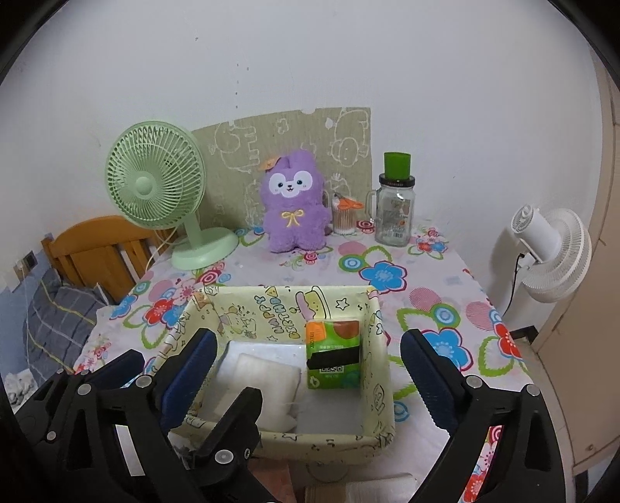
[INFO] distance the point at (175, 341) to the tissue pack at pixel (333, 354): 0.155 metres
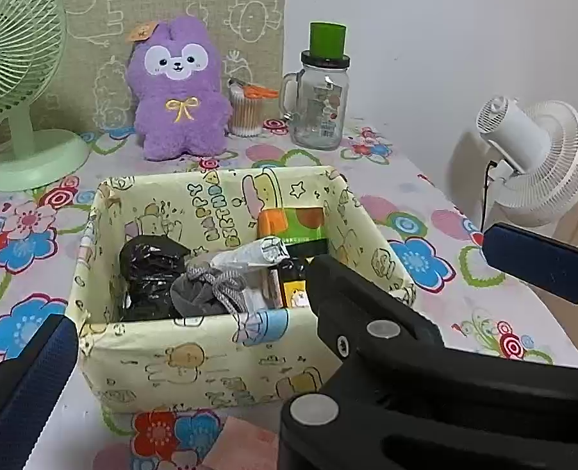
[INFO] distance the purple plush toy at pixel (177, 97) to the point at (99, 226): 0.305 metres
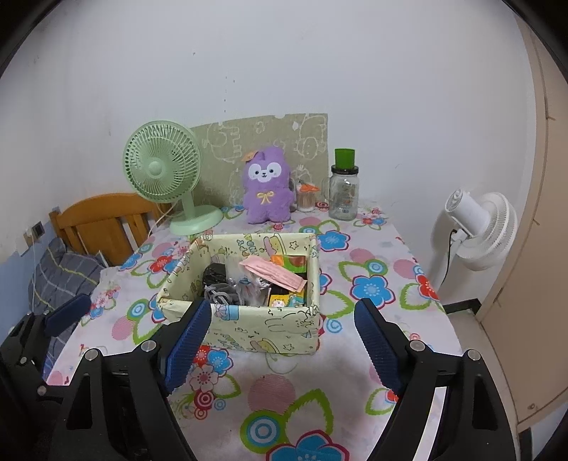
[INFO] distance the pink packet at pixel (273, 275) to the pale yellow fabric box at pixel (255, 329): 0.082 metres
